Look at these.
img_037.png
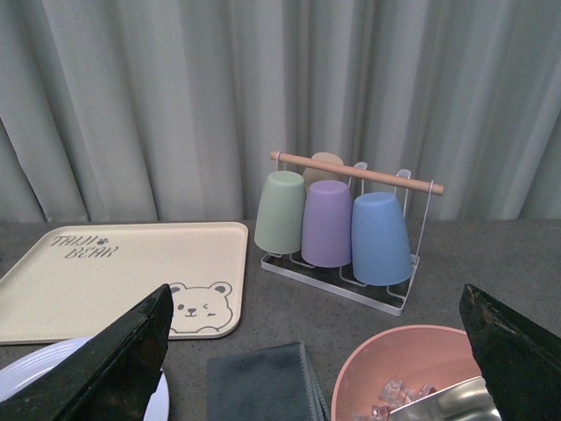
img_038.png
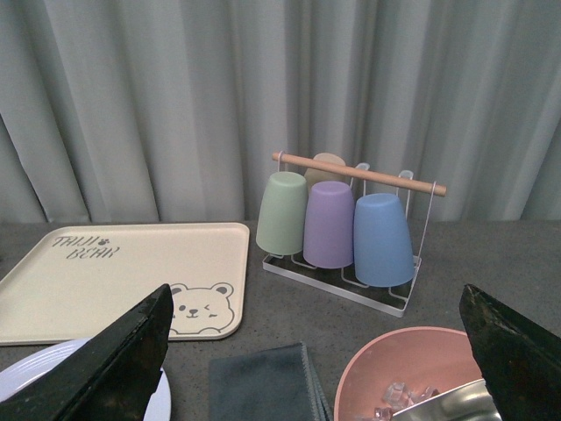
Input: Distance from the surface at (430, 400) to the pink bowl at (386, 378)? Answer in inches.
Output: 2.0 inches
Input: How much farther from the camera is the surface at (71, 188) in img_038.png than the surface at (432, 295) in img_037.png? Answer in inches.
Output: 6.3 inches
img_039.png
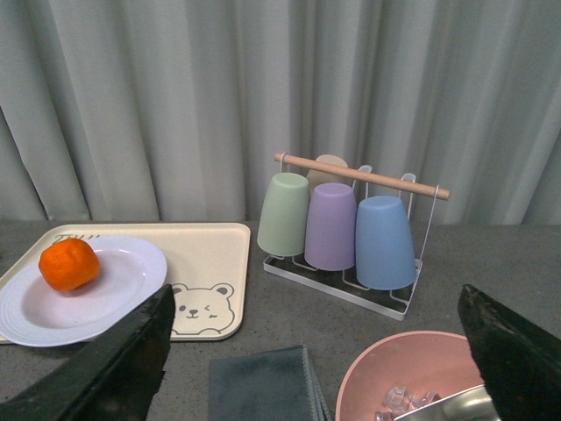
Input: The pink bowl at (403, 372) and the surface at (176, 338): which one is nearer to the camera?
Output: the pink bowl at (403, 372)
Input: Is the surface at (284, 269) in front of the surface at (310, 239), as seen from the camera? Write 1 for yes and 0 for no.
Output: 0
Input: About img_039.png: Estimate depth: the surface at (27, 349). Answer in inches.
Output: 17.7 inches
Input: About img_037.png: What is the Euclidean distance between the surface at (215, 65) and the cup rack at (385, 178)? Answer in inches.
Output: 13.1 inches
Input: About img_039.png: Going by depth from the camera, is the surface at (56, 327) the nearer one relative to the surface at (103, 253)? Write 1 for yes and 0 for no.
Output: 1
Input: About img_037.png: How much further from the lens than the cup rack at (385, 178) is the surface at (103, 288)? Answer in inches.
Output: 2.8 inches
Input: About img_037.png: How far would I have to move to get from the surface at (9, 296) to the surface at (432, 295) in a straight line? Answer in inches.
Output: 25.3 inches
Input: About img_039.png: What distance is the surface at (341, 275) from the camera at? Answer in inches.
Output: 21.6 inches
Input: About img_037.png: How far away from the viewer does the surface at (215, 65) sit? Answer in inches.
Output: 22.5 inches
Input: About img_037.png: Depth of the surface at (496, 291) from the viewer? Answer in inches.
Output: 20.6 inches
